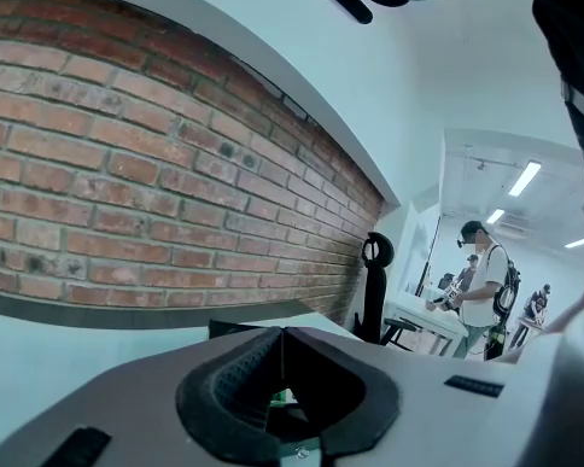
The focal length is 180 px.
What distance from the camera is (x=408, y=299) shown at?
1.372 meters

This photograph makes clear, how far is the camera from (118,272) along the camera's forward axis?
297 millimetres

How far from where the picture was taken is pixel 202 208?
1.352 ft

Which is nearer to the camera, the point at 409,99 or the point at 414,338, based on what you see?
the point at 409,99

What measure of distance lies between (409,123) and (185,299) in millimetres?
1516

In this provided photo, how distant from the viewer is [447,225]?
15.003 feet

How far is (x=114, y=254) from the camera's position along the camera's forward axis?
11.28 inches

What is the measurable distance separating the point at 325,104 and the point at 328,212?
17.15 inches

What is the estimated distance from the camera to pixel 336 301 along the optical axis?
1045 millimetres

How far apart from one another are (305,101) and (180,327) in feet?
2.232

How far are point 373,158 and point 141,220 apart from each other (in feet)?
2.653

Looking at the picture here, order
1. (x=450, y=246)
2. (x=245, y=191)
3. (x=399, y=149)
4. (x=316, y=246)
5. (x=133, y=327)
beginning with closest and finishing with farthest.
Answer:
1. (x=133, y=327)
2. (x=245, y=191)
3. (x=316, y=246)
4. (x=399, y=149)
5. (x=450, y=246)

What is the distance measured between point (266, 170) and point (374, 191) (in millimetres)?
817

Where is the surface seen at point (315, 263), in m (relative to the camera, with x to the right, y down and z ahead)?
(0.105, 0.134, 0.799)

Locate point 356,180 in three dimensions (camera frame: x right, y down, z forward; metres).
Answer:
(0.331, -0.272, 0.894)

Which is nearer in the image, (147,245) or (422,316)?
(147,245)

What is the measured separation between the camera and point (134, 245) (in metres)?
0.316

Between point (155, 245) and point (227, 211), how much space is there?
198mm

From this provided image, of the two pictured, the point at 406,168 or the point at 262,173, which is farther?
the point at 406,168

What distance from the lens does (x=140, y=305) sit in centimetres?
33.9

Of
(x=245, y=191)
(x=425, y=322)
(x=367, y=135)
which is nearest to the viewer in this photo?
(x=245, y=191)

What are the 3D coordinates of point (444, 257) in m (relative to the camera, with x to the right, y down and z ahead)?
(4.394, 0.660, 4.403)

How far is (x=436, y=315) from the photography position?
3.587 ft
